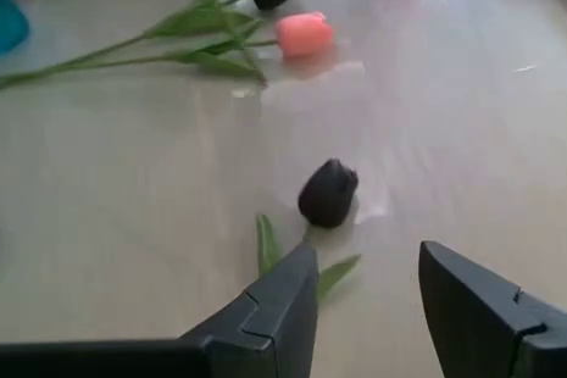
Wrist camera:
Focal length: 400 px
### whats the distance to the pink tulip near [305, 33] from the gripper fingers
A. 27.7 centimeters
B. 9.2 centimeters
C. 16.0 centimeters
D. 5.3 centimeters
A. 27.7 centimeters

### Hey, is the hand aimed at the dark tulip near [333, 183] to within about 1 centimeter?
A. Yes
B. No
B. No

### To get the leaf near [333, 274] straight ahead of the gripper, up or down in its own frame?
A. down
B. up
A. down

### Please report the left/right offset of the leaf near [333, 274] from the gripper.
Left by 1.4 centimeters

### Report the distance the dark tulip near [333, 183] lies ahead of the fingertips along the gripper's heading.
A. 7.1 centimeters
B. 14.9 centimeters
B. 14.9 centimeters

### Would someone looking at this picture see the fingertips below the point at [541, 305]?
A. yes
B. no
B. no

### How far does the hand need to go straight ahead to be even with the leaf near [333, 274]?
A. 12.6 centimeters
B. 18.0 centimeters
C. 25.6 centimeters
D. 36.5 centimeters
A. 12.6 centimeters

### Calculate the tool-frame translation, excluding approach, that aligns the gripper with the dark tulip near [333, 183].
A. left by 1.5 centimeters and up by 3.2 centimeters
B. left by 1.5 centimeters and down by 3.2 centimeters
B. left by 1.5 centimeters and down by 3.2 centimeters

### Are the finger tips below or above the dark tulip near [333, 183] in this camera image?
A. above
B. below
B. below

